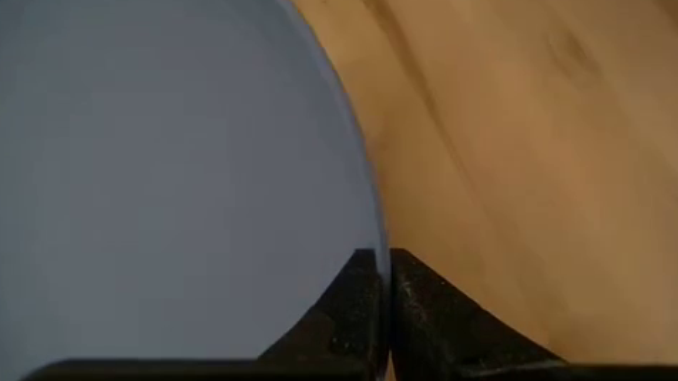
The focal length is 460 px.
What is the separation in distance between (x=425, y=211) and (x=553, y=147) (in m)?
0.079

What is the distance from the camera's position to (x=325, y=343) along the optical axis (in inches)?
2.49

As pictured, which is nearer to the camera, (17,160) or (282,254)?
(282,254)

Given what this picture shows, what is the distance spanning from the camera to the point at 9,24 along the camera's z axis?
0.147 meters

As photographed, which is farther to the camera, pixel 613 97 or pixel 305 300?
pixel 613 97

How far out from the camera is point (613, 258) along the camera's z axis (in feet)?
0.737

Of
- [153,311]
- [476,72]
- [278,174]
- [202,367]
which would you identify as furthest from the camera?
[476,72]

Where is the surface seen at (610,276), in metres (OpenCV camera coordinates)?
(0.134, 0.042, 0.223)

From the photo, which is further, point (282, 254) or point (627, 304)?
point (627, 304)

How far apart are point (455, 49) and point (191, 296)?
0.741 feet

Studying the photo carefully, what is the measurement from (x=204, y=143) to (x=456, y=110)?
0.609 ft

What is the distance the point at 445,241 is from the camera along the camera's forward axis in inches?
10.20

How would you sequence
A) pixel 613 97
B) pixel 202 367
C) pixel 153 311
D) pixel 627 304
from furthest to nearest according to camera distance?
pixel 613 97, pixel 627 304, pixel 153 311, pixel 202 367

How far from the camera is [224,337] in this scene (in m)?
0.141

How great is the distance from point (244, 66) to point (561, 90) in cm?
20.5

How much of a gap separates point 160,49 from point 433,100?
7.51 inches

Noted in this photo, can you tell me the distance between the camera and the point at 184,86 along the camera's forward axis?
132mm

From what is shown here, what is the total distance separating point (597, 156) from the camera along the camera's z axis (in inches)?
9.51

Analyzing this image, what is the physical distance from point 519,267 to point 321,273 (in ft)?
0.510

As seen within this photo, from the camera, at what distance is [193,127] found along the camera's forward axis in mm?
135

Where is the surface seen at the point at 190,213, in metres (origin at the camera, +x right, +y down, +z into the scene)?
(-0.046, 0.007, 0.142)

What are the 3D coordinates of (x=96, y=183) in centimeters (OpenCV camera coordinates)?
(-8.0, -0.2, 15.3)

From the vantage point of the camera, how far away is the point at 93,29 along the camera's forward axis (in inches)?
5.45
